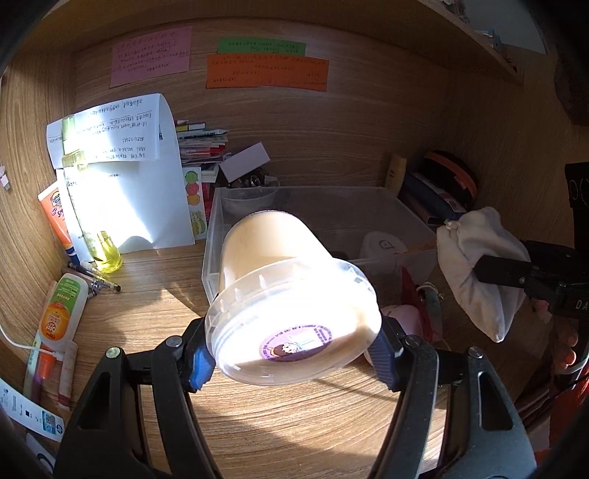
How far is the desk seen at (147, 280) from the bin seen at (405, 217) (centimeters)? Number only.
35.6
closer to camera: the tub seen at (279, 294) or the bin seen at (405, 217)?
tub
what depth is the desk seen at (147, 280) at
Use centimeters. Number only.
24.2
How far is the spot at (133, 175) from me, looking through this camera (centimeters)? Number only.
21.2
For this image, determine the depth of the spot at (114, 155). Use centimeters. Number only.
17.4
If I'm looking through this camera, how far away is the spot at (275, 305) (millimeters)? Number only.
62
